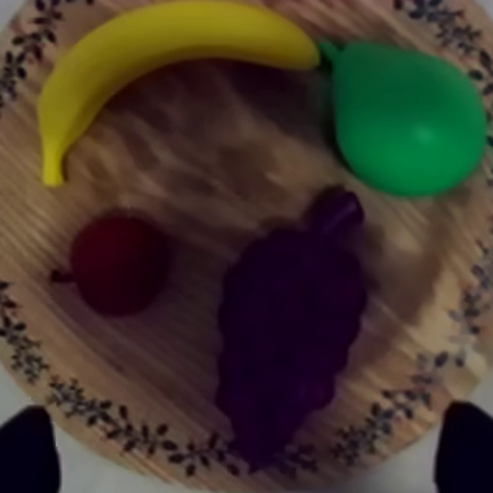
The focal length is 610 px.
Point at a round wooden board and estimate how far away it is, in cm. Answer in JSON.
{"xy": [464, 296], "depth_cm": 28.2}
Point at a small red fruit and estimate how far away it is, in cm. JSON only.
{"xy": [115, 264], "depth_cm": 25.8}
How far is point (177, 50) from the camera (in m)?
0.254
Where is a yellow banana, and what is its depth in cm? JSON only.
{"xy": [154, 53], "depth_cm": 25.4}
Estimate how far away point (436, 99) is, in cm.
22.0
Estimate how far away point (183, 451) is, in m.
0.305
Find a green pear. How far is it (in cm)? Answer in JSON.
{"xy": [406, 117], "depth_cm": 22.1}
